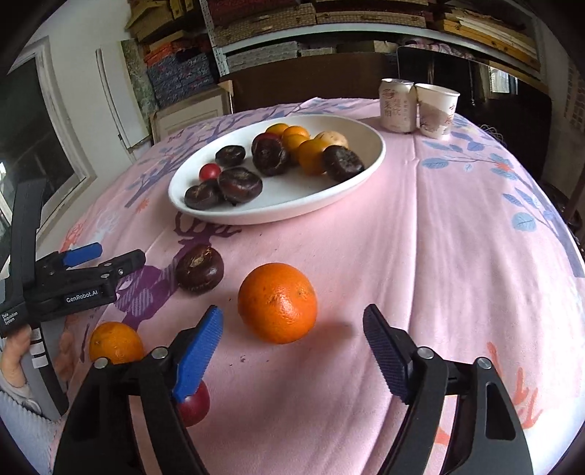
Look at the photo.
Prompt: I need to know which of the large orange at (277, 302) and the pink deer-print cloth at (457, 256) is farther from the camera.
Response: pink deer-print cloth

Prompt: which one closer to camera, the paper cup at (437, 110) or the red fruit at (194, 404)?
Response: red fruit

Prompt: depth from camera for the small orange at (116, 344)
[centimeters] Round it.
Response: 10

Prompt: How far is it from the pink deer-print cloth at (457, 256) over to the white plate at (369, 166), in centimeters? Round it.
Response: 11

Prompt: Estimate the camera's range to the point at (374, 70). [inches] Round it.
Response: 30

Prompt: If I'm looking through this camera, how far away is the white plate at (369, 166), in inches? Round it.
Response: 7

